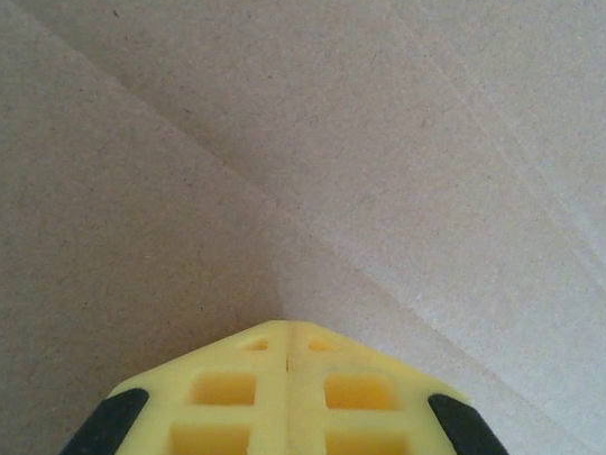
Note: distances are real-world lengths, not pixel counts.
dist point (556,366) to point (374,373) - 114 millimeters
camera-nearest of point (556,366) and point (46,12) - point (46,12)
closer to camera (point (409,57) vs point (95,109)) - point (95,109)
lens-to-point (208,454) distance - 62 millimeters
camera-to-point (35,89) distance - 64 millimeters
